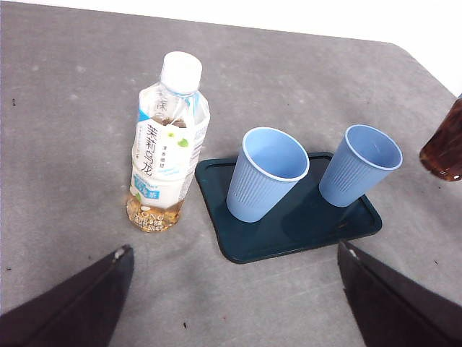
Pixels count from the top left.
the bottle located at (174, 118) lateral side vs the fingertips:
left
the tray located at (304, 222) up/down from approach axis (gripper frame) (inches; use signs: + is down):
6.1
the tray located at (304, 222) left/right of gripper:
right
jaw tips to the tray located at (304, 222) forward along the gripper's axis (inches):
11.9
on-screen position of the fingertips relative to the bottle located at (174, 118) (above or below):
below
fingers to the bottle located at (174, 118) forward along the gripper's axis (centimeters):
16.1
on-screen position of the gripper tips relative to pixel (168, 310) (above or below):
above
